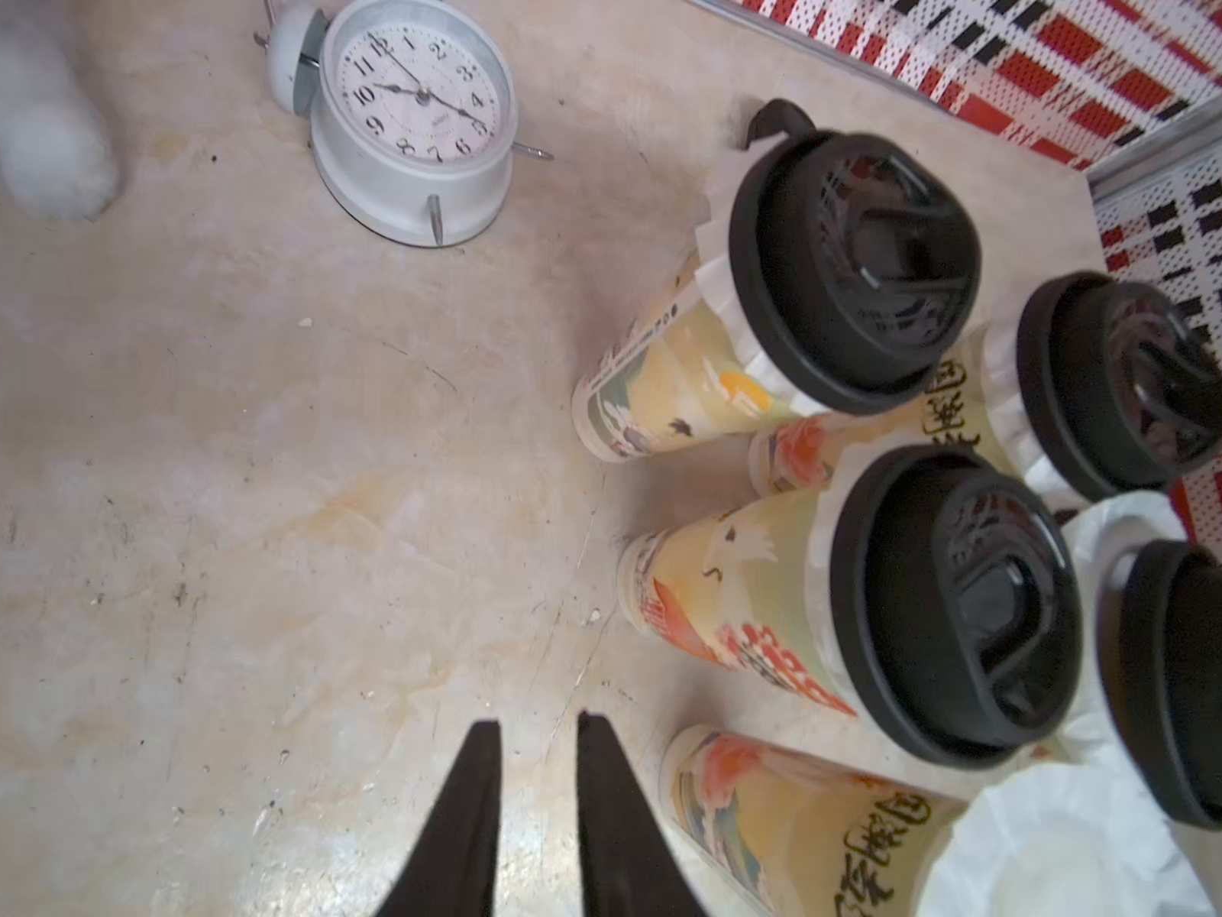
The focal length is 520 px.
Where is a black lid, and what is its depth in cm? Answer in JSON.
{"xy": [958, 628], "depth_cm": 12.8}
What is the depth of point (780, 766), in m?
0.231
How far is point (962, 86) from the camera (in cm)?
54.8
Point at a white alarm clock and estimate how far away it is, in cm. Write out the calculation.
Position in the image: (398, 78)
Edge pixels: (313, 151), (494, 44)
Size in pixels = sqrt((494 - 313)^2 + (151 - 44)^2) = 210 px
Real size ≈ 11.5 cm
Depth = focal length * real size / size in pixels = 520 * 11.5 / 210 = 28.5 cm
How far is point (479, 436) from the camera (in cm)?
29.7
